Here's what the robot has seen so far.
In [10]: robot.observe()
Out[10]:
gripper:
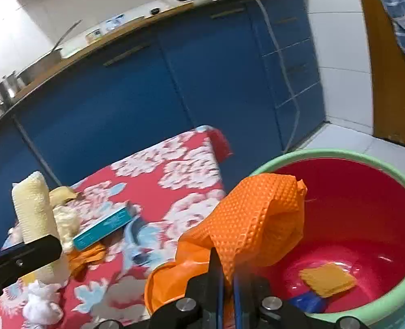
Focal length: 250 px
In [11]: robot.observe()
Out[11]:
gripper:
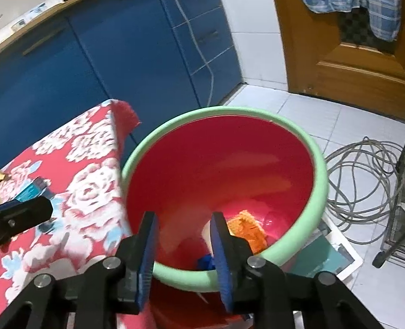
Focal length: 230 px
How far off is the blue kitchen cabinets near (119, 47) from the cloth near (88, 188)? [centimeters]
Taking depth into account, the cloth near (88, 188) and the blue kitchen cabinets near (119, 47) are 64.5 cm apart.
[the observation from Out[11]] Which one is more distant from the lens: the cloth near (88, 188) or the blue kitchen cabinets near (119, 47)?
Checking the cloth near (88, 188) against the blue kitchen cabinets near (119, 47), the farther from the camera turns out to be the blue kitchen cabinets.
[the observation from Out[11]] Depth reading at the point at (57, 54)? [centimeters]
Measured from the camera, the point at (57, 54) is 56.2 cm away.
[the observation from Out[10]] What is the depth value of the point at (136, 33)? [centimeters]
The estimated depth of the point at (136, 33) from the camera is 64.3 cm.
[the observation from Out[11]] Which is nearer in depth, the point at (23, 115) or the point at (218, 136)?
From the camera's viewpoint, the closer of the point at (23, 115) and the point at (218, 136) is the point at (218, 136).
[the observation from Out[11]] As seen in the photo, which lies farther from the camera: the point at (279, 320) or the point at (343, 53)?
In terms of distance to the camera, between the point at (279, 320) and the point at (343, 53) the larger belongs to the point at (343, 53).
